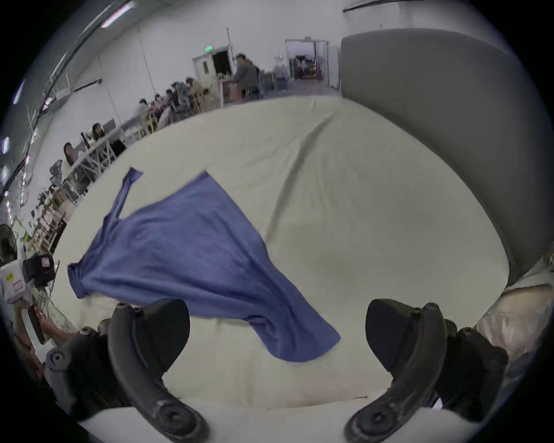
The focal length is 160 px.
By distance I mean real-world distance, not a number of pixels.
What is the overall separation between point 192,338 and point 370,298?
0.787 ft

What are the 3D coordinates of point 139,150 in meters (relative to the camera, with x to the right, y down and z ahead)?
(-0.929, -0.481, 0.784)

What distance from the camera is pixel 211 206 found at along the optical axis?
30.3 centimetres

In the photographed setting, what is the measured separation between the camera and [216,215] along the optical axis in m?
0.29

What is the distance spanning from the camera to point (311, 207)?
279mm

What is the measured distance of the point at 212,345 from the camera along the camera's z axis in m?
0.16

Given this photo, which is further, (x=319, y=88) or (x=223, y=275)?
(x=319, y=88)

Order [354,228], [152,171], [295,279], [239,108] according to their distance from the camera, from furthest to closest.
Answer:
[239,108]
[152,171]
[354,228]
[295,279]

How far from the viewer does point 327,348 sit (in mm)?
147

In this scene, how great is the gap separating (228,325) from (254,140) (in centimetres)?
50.3

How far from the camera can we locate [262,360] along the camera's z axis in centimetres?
14.6

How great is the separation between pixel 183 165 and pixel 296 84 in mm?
7317

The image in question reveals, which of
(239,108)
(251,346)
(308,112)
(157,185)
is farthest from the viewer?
(239,108)

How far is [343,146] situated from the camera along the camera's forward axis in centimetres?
41.2

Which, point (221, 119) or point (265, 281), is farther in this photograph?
point (221, 119)

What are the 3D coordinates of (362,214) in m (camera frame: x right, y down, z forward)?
(0.147, -0.012, 0.257)

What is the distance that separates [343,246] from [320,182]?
148 millimetres

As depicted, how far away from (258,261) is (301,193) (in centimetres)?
15.4

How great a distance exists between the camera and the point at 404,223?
23.0cm

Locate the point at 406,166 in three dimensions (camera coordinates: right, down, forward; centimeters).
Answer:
(34.8, -14.8, 33.3)

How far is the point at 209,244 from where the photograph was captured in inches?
9.86

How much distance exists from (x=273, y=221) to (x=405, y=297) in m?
0.23

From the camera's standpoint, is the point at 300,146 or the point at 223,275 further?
the point at 300,146
